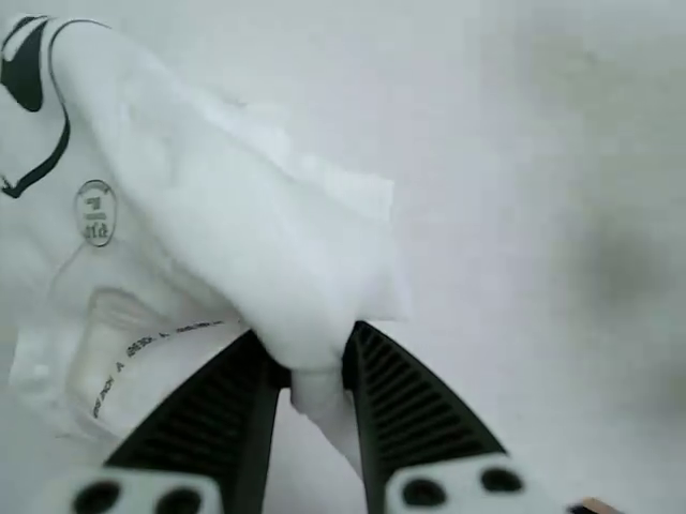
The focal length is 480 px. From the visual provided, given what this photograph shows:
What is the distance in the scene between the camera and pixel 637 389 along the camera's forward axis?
236 millimetres

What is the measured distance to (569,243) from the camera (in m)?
0.214

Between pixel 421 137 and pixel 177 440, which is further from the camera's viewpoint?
pixel 421 137

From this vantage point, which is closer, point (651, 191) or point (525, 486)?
point (525, 486)

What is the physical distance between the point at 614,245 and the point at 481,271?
0.058 metres

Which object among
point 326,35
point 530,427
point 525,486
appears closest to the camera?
point 525,486

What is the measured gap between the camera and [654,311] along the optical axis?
222mm

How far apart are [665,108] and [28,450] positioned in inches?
14.01

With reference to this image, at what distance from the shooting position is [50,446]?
0.268m

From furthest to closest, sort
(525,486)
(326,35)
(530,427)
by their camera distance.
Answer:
(530,427) > (326,35) > (525,486)

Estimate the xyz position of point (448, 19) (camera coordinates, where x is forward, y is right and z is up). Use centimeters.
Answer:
(18.9, 4.1, 9.2)

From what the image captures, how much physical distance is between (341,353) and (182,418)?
4.9 centimetres

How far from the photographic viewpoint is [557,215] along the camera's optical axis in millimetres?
211

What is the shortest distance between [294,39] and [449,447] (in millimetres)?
165

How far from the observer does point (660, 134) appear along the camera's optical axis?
0.198 meters

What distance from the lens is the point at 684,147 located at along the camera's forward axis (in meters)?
0.199

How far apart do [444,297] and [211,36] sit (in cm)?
15.0

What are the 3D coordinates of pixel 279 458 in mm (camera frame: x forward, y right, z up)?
(261, -34, -108)

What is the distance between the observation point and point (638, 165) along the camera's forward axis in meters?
0.202

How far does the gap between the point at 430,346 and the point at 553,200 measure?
87 mm

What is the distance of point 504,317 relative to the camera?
22.7cm

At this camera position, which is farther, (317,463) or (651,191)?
(317,463)

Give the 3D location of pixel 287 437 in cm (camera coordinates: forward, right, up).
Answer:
(25.6, -2.9, -9.5)
